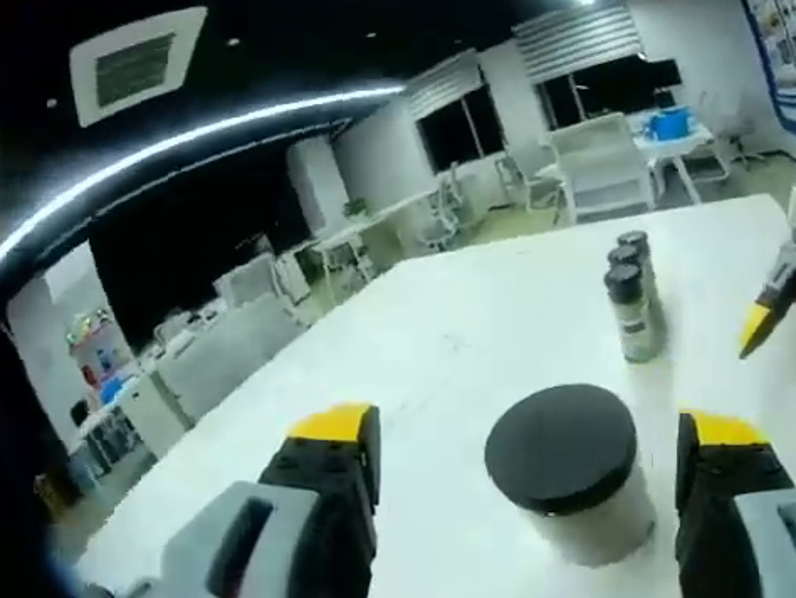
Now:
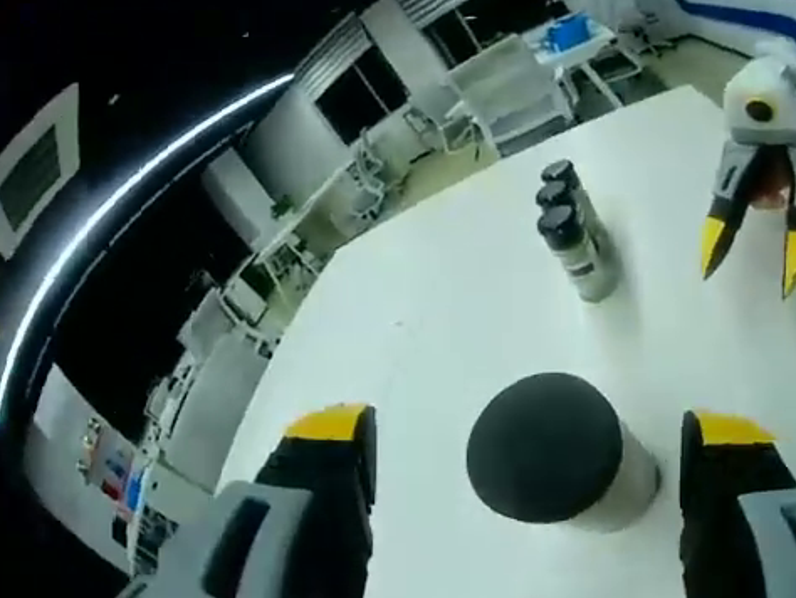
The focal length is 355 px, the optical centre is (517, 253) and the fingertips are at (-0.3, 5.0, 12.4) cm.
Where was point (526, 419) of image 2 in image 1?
[553, 416]
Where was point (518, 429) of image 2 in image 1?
[543, 423]
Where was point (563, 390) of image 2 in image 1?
[595, 398]
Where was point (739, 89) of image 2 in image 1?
out of view
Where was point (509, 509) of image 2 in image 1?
[520, 495]
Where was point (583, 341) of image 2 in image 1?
[615, 392]
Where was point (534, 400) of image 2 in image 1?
[566, 402]
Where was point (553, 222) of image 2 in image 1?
[619, 276]
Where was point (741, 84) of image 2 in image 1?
out of view
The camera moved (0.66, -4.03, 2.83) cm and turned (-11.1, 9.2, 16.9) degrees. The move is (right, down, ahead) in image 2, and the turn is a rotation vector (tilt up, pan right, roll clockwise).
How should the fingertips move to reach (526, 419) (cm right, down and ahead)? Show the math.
In image 1: (553, 416)
Lens distortion: small
With the camera's turn undone = (553, 416) rotated by (11.1, -9.2, -16.9) degrees = (529, 330)
Shift in y = 330 − 419 = -89 px
Pixels from centre = 330 − 253 = 77 px
Depth = (focal length × move down − pixels from centre × move ahead) ÷ shift = (355 × (-4.03) − 77 × 2.83) ÷ (-89) = (-1430.65 − 217.91) ÷ (-89) = -1648.56 ÷ (-89) = 18.5 cm
Right of the camera ≈ 0.5 cm
Down from the camera ≈ 9.3 cm
Offset = (right, down, depth) − fingertips = (0.5, 9.3, 18.5) − (-0.3, 5.0, 12.4) = (0.8, 4.3, 6.1) cm
Would the fingertips close on that exact spot? no
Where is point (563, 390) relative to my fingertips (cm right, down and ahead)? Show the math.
In image 1: (595, 398)
Lens distortion: small
With the camera's turn undone = (595, 398) rotated by (11.1, -9.2, -16.9) degrees = (561, 303)
Shift in y = 303 − 390 = -87 px
Pixels from centre = 303 − 253 = 50 px
Depth = (focal length × move down − pixels from centre × move ahead) ÷ shift = (355 × (-4.03) − 50 × 2.83) ÷ (-87) = (-1430.65 − 141.5) ÷ (-87) = -1572.15 ÷ (-87) = 18.1 cm
Right of the camera ≈ 2.5 cm
Down from the camera ≈ 7.4 cm
Offset = (right, down, depth) − fingertips = (2.5, 7.4, 18.1) − (-0.3, 5.0, 12.4) = (2.8, 2.4, 5.7) cm
Would the fingertips close on that exact spot? no
